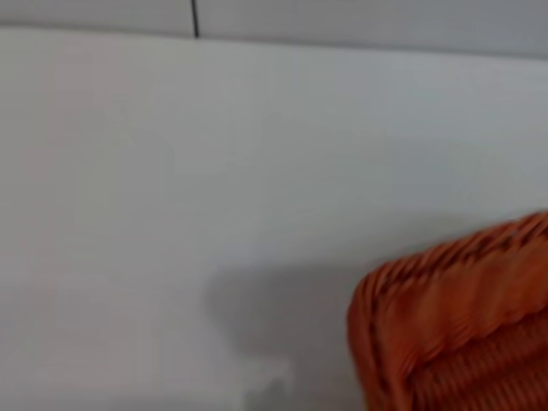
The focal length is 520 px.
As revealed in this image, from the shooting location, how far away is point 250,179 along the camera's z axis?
394mm

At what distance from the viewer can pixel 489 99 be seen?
447 mm

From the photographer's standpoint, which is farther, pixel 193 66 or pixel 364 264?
pixel 193 66

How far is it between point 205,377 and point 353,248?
0.132 meters

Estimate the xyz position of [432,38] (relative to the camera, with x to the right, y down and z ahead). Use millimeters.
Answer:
(143, -148, 459)

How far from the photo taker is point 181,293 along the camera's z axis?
34.7cm

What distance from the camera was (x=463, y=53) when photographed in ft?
1.553

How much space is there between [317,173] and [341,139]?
40 millimetres

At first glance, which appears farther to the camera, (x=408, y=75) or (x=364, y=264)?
(x=408, y=75)

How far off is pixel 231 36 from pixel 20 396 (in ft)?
1.064

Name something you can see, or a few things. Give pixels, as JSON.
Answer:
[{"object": "orange basket", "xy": [455, 317]}]

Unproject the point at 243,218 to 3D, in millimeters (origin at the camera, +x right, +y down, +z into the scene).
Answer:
(-18, 8, 376)

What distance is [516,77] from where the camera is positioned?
462 millimetres

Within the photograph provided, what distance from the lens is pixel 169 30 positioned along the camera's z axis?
0.462m

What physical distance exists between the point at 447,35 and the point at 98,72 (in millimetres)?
300

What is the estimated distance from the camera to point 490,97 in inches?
17.68

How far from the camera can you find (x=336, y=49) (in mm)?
470

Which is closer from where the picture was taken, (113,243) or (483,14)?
(113,243)
